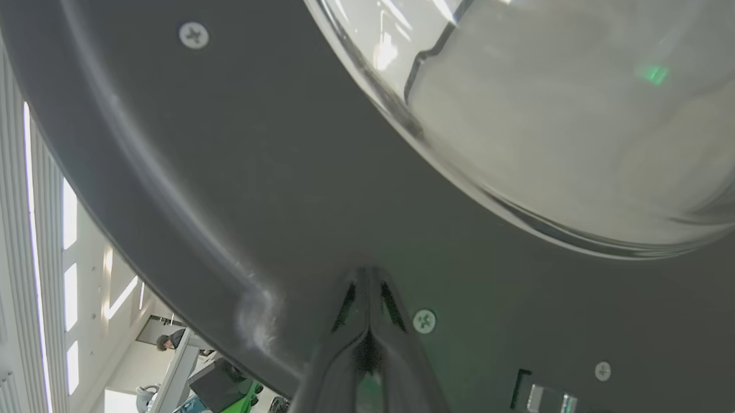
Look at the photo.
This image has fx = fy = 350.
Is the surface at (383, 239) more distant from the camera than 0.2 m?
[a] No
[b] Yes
[a] No
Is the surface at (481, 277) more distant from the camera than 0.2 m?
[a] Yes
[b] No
[b] No
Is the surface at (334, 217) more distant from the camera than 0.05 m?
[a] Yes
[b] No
[a] Yes
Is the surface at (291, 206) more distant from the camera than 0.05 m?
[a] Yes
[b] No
[a] Yes
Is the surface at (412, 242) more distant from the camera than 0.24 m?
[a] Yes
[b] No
[b] No
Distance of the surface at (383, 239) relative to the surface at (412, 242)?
0.9 cm.
